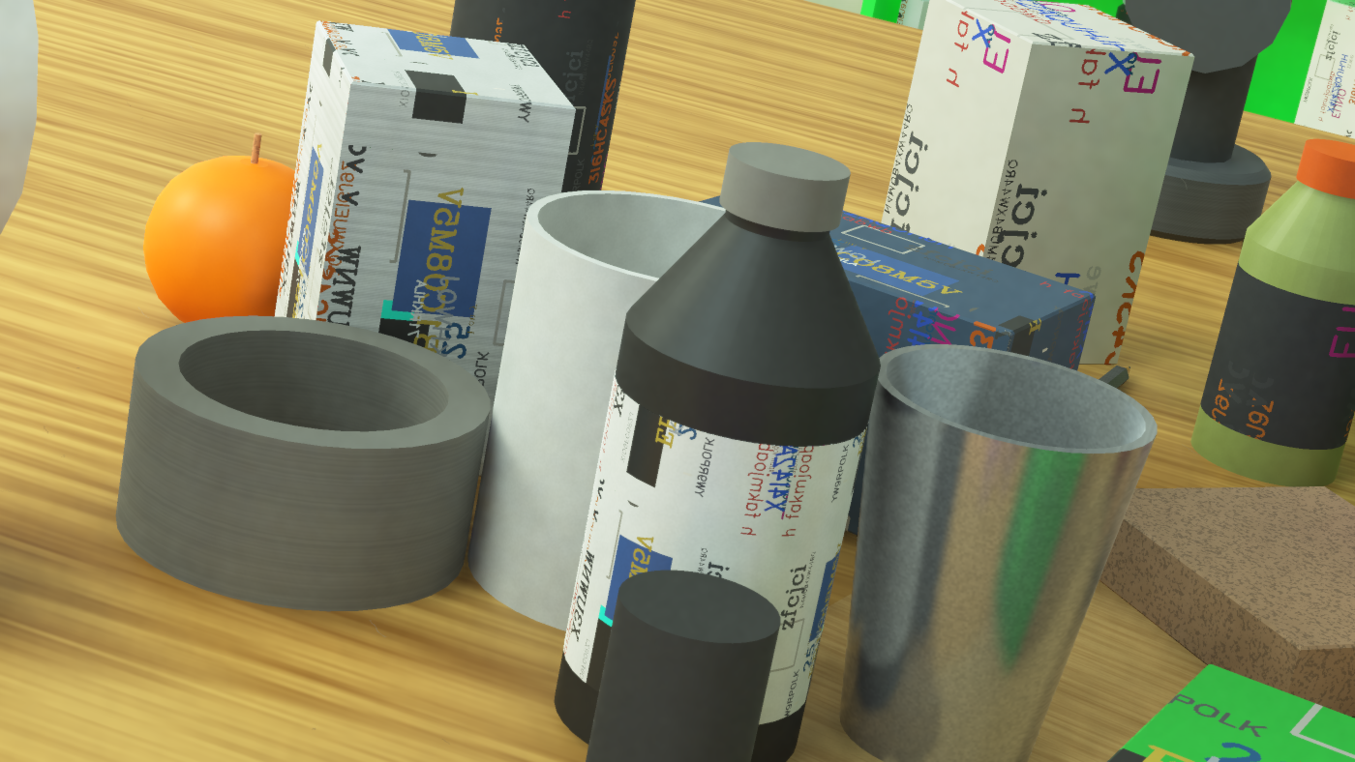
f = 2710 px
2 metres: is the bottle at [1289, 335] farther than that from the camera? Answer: no
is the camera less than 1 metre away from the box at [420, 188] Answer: yes
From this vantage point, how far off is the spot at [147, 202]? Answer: ~1.044 metres
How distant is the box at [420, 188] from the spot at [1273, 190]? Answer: ~0.724 metres
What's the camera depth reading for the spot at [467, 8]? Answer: ~0.936 metres
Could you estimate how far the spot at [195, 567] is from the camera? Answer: ~0.732 metres
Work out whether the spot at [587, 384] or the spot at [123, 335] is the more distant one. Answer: the spot at [123, 335]
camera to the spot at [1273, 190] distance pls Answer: ~1.414 metres
